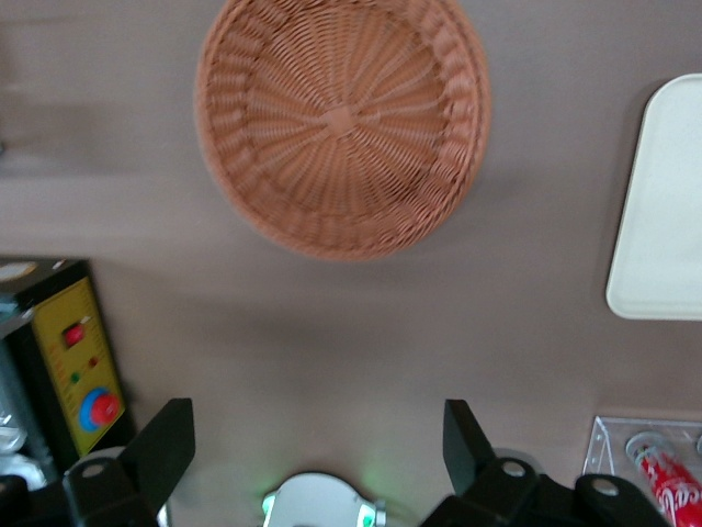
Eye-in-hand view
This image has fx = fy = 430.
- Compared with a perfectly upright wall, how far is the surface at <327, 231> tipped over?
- 39°
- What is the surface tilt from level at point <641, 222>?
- 0°
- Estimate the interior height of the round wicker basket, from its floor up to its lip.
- 4.5 centimeters
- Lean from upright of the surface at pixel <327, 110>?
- 89°
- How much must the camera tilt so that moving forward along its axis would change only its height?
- 23°
